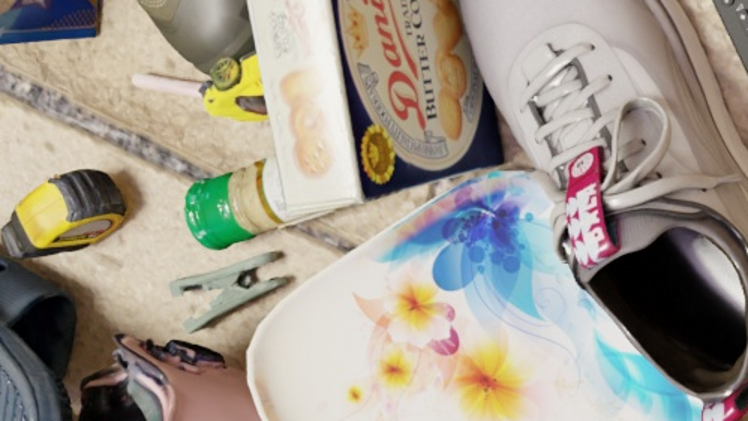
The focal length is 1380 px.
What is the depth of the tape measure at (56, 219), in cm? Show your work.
Opposite edges: (1, 237), (123, 196)
True span ≈ 7.6 cm
Span in the image = √((123 − 1)² + (237 − 196)²) = 129 px
Depth = focal length × true span / span in the image = 1380 × 7.6 / 129 = 81.3 cm
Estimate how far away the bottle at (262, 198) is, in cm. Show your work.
Opposite edges: (203, 246), (337, 203)
True span ≈ 7.6 cm
Span in the image = √((337 − 203)² + (246 − 203)²) = 141 px
Depth = focal length × true span / span in the image = 1380 × 7.6 / 141 = 74.4 cm
